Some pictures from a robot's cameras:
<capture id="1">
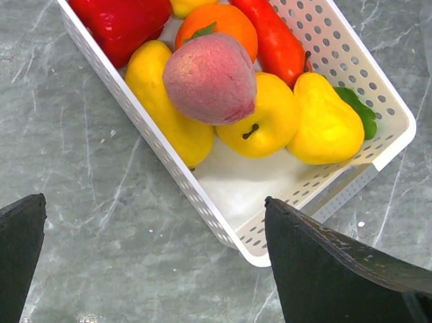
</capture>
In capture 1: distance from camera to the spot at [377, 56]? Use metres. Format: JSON {"estimate_m": 0.473}
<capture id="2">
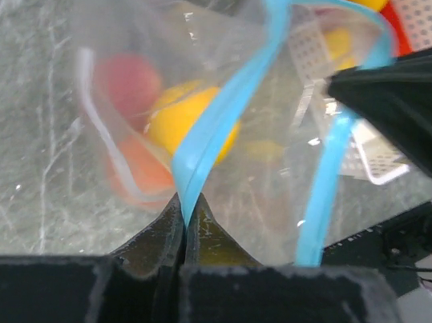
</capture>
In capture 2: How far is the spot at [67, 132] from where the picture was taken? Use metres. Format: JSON {"estimate_m": 0.400}
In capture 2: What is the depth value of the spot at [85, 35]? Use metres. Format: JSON {"estimate_m": 0.405}
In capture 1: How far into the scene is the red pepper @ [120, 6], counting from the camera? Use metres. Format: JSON {"estimate_m": 0.307}
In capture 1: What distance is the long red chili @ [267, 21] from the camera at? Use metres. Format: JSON {"estimate_m": 0.388}
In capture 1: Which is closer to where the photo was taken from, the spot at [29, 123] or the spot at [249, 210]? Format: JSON {"estimate": "spot at [29, 123]"}
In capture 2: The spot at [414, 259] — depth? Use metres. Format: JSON {"estimate_m": 0.560}
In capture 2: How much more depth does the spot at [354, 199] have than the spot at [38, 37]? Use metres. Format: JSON {"estimate_m": 0.145}
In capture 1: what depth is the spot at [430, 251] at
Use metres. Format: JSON {"estimate_m": 0.464}
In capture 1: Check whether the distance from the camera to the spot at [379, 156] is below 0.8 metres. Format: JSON {"estimate": true}
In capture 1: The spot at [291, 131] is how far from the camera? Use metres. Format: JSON {"estimate_m": 0.348}
